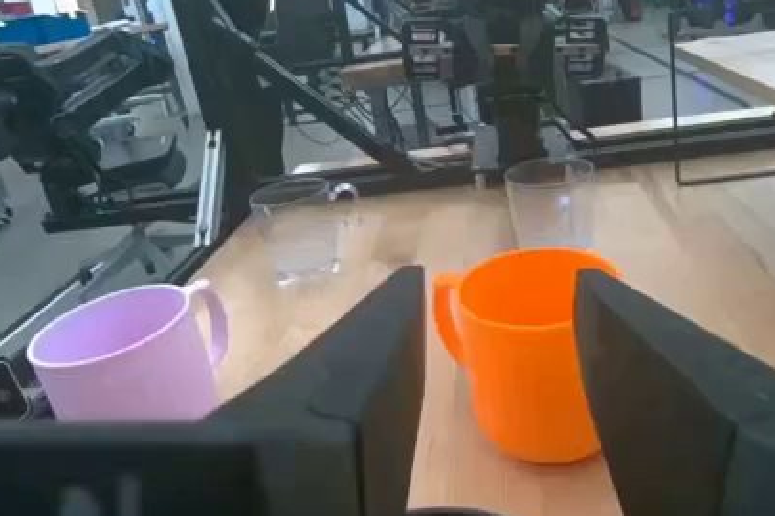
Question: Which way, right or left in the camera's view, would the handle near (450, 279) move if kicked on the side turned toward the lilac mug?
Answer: right

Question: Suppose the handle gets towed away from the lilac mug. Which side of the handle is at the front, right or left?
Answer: right

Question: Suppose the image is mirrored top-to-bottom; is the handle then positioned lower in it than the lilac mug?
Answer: yes

